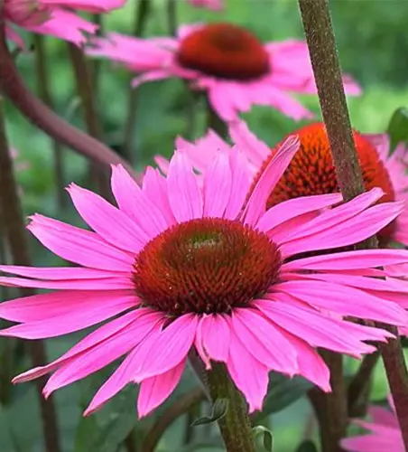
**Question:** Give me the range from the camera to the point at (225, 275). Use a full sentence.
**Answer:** The camera sees the point at (225, 275) at a depth of 359 millimetres.

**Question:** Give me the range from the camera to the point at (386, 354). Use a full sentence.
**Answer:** The camera sees the point at (386, 354) at a depth of 346 millimetres.

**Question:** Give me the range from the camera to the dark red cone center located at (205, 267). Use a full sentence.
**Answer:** The camera sees the dark red cone center located at (205, 267) at a depth of 362 millimetres.

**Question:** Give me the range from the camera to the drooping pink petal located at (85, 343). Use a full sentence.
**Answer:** The camera sees the drooping pink petal located at (85, 343) at a depth of 343 millimetres.

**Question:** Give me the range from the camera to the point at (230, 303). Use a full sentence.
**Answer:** The camera sees the point at (230, 303) at a depth of 354 millimetres.

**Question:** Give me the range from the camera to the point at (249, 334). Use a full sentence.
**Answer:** The camera sees the point at (249, 334) at a depth of 334 millimetres.

